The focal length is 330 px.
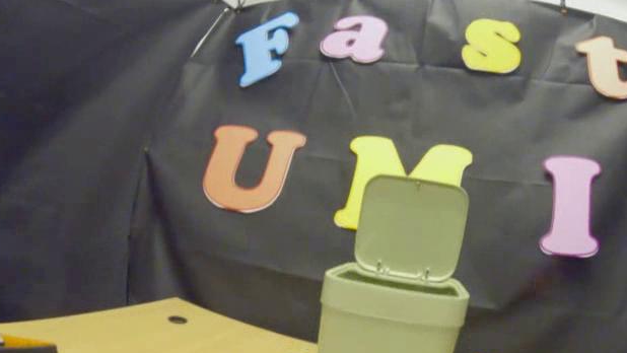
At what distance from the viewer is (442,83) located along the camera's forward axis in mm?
898

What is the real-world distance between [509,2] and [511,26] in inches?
6.29

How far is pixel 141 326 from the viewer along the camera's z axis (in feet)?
2.123

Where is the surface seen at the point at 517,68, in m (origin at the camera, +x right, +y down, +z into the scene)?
(0.596, -0.412, 0.808)

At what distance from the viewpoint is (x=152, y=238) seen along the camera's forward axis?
3.285 feet

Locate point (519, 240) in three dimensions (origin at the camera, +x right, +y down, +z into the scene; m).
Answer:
(0.505, 0.171, 0.665)

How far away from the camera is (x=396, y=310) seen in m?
0.364

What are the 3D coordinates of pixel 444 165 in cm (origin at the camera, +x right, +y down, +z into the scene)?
(35.0, -3.9, 82.3)

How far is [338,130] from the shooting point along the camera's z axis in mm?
965

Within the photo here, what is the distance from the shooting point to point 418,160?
0.855 metres

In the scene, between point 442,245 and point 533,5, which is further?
point 533,5

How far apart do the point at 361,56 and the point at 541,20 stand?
2.178 feet

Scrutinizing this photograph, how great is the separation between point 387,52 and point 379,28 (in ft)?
0.443

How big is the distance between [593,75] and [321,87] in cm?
87.5

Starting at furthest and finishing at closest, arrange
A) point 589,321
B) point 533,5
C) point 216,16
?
point 216,16
point 533,5
point 589,321

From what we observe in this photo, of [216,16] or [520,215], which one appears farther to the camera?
[216,16]

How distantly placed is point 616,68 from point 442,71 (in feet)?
1.947

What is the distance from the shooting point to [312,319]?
79.3 centimetres

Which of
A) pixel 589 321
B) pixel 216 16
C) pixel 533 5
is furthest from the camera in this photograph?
pixel 216 16

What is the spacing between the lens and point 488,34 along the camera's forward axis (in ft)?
2.884

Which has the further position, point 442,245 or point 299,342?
point 299,342

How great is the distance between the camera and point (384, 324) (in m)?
0.365

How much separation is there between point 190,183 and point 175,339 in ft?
1.793
